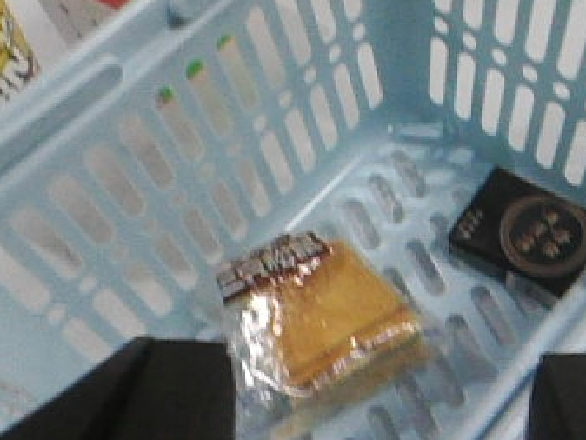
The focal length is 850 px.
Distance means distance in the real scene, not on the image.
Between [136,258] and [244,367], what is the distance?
7.4 centimetres

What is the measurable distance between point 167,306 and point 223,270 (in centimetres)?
5.6

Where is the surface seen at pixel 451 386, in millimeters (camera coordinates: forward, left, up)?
(436, -82, -86)

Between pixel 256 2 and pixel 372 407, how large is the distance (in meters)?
0.209

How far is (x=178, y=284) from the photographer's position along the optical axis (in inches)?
18.12

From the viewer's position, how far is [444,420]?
1.405 feet

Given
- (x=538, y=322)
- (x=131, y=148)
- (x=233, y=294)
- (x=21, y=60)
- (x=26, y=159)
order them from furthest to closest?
1. (x=21, y=60)
2. (x=538, y=322)
3. (x=233, y=294)
4. (x=131, y=148)
5. (x=26, y=159)

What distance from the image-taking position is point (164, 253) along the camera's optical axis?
452 millimetres

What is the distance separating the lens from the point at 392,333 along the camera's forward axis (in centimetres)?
41.0

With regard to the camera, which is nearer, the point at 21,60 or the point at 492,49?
the point at 492,49

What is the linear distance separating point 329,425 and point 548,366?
341mm

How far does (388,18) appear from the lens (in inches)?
17.93

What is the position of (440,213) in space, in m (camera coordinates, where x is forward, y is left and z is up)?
(0.487, -0.085, 0.004)

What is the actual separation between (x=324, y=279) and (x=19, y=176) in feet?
0.491

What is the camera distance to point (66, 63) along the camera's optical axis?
1.144 feet

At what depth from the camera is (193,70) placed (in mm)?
386

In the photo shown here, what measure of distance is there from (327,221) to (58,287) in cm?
16.4

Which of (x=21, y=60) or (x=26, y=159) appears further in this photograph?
(x=21, y=60)

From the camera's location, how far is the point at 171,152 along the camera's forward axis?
1.318 ft

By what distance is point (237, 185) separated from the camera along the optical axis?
45.1 cm

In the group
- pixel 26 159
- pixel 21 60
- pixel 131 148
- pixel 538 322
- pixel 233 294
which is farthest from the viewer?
pixel 21 60

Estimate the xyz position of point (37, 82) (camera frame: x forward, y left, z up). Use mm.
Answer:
(346, 98, 54)

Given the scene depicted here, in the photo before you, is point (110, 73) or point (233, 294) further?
point (233, 294)
